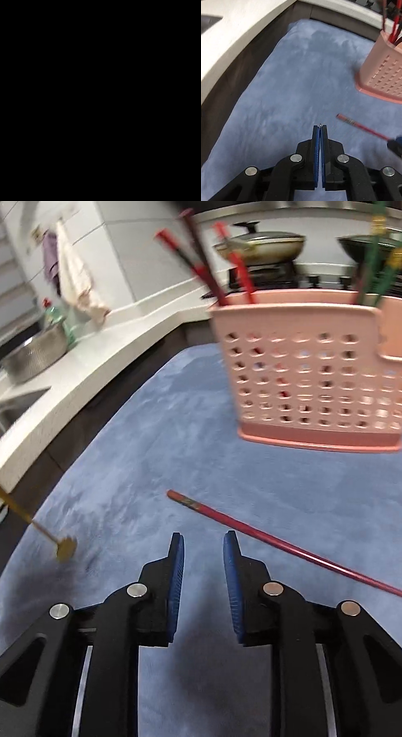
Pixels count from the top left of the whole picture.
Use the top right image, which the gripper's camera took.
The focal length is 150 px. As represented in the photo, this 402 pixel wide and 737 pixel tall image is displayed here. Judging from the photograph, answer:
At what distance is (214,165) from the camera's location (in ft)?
0.663

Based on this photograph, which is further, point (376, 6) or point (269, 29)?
point (376, 6)

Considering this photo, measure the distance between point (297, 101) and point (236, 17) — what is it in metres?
0.288

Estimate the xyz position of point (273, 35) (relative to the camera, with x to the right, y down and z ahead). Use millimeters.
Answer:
(-109, -240, 502)

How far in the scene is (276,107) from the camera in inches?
10.99

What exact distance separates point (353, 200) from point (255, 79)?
0.984 ft

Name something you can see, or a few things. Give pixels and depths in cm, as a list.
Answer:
- white kitchen counter (229, 6): 36.1 cm

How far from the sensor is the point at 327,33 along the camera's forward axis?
1.470 ft

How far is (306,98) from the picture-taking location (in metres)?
0.300

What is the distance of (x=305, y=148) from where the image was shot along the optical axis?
0.326 feet

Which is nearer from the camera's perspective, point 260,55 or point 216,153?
point 216,153

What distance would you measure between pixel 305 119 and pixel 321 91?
0.252 feet

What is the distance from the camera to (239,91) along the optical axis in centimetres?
41.0

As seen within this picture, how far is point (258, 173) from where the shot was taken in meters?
0.072

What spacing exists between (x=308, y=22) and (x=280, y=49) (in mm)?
189

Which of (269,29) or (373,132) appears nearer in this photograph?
(373,132)

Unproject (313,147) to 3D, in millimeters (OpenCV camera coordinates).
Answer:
(8, 33, 99)

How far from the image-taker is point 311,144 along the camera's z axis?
0.338 ft
